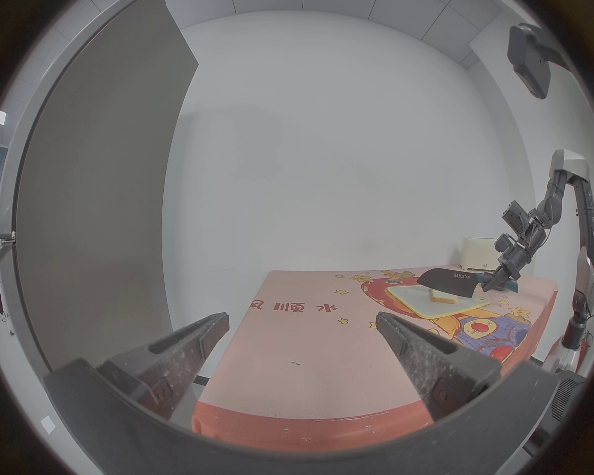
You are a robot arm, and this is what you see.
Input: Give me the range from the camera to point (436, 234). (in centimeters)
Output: 69.4 cm.
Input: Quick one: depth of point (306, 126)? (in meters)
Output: 0.657 m.
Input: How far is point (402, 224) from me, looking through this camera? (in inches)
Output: 27.0 in.
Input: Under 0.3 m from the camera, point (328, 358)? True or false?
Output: True.
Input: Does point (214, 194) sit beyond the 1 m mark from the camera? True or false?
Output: False.
